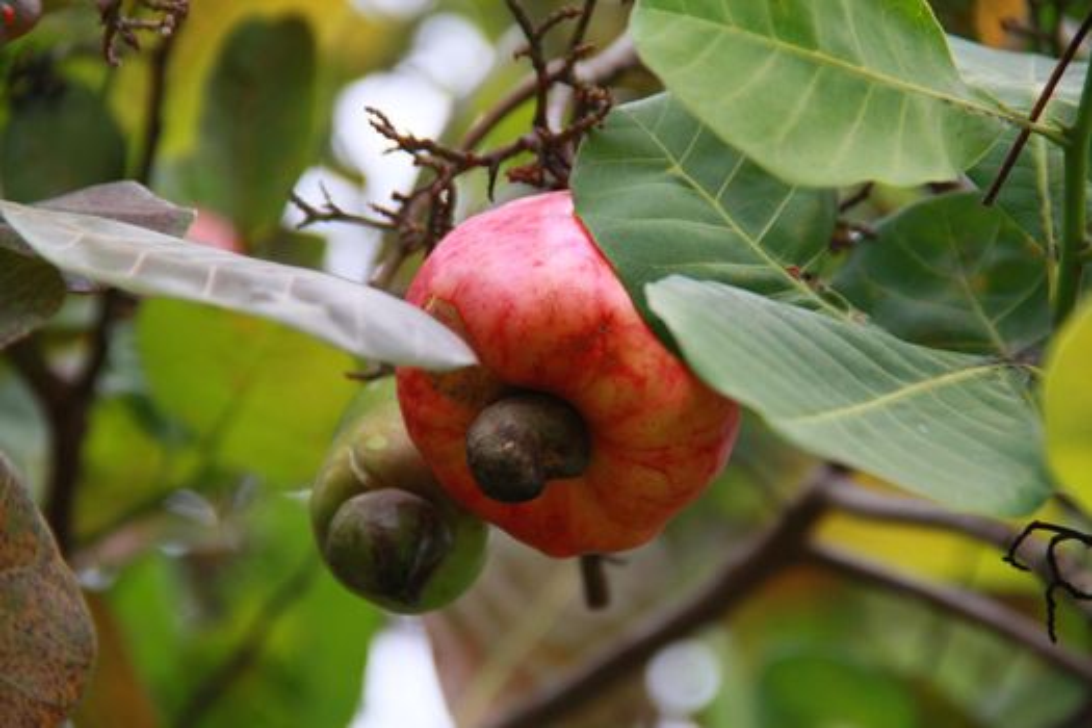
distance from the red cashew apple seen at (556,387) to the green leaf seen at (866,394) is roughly 68 millimeters
